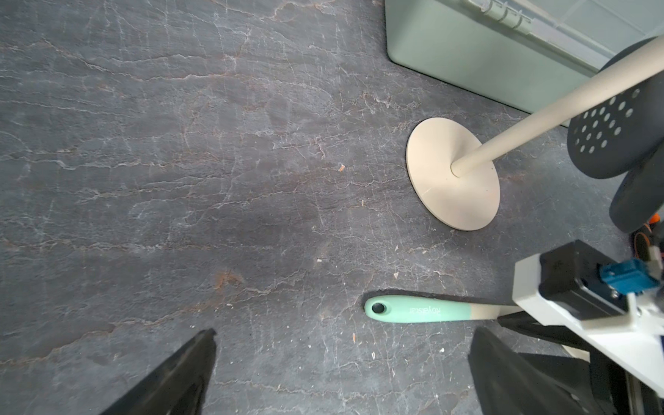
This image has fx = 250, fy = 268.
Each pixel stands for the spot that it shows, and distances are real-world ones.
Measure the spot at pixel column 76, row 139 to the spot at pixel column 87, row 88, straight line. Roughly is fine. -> Looks like 0.04 meters.
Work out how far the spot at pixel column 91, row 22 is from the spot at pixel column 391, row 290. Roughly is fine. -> ~0.34 meters
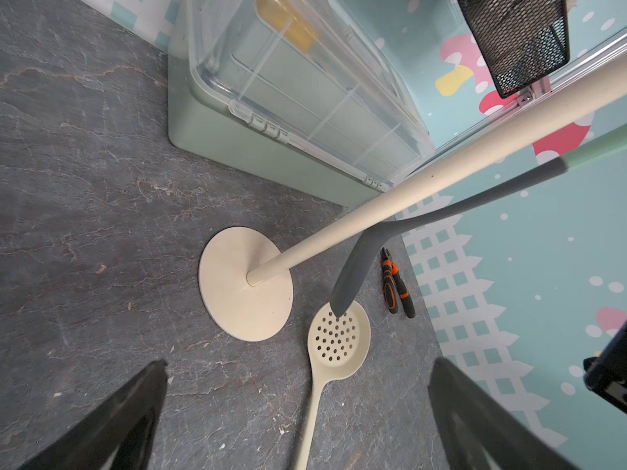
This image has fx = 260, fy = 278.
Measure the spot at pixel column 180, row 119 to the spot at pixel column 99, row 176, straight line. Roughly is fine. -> Looks like 0.10 meters.
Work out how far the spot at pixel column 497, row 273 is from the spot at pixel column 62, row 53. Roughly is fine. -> ~0.89 meters
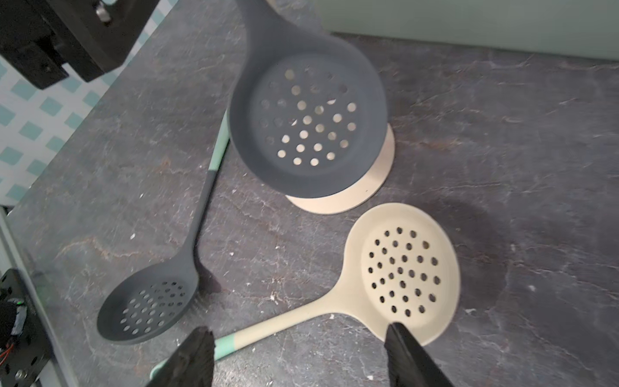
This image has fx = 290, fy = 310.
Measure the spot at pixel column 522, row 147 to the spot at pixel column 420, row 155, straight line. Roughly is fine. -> Looks like 0.09 meters.
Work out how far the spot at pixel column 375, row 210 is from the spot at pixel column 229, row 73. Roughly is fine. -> ~0.35 meters
